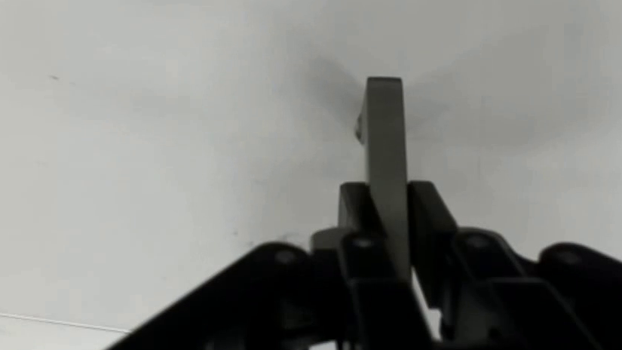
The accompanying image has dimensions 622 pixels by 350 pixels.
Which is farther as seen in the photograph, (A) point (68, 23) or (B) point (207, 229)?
(A) point (68, 23)

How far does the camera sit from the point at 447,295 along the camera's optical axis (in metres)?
0.14

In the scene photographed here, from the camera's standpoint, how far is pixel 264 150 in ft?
0.70

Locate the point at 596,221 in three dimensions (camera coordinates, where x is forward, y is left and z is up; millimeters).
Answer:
(209, -105, -17)

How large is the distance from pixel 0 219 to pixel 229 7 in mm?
123

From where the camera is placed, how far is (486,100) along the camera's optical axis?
220 millimetres

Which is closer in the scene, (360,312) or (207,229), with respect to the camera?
(360,312)

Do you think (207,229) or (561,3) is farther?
(561,3)

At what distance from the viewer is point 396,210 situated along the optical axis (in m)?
0.16

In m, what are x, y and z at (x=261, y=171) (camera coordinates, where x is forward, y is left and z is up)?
(0.211, 0.019, 0.001)

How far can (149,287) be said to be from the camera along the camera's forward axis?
19.6 cm

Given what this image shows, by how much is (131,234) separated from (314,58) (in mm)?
99

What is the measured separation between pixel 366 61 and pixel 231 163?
0.07 metres

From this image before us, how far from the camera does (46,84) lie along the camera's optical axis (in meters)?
0.22

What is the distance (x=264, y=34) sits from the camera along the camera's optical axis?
0.23 m

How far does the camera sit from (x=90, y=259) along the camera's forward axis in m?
0.20

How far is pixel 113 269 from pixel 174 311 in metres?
0.11

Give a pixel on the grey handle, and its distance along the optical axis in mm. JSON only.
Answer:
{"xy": [384, 124], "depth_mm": 171}
